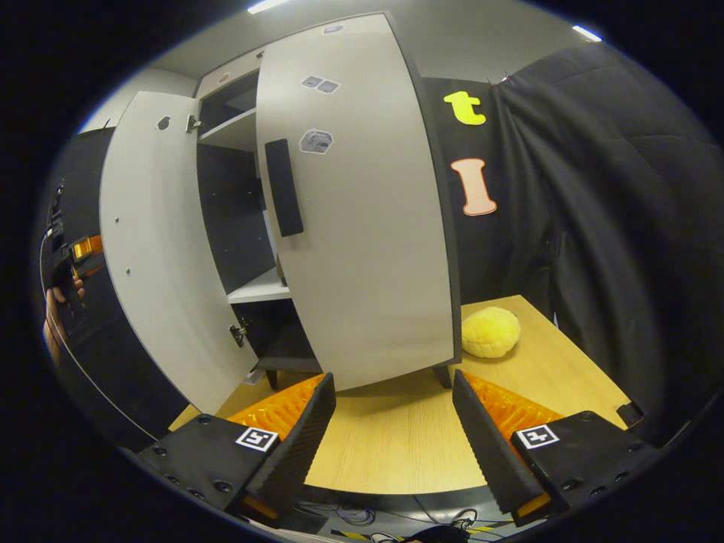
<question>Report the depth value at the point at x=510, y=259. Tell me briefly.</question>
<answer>Around 99.1 centimetres.</answer>
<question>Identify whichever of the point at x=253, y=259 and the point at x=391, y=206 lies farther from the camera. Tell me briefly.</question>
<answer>The point at x=253, y=259 lies farther out.</answer>
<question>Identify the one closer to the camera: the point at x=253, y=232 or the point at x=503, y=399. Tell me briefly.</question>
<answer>That's the point at x=503, y=399.</answer>
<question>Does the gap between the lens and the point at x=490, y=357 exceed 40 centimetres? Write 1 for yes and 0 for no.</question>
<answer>1</answer>
